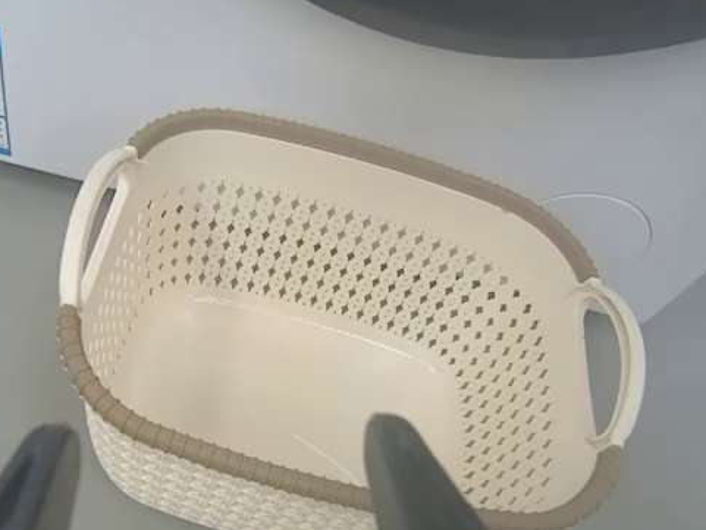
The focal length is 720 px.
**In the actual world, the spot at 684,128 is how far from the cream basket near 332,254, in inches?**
8.5 inches

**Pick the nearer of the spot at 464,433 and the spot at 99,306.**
the spot at 99,306

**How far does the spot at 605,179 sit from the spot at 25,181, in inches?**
15.5 inches

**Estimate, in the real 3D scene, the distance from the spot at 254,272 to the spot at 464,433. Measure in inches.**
7.0 inches

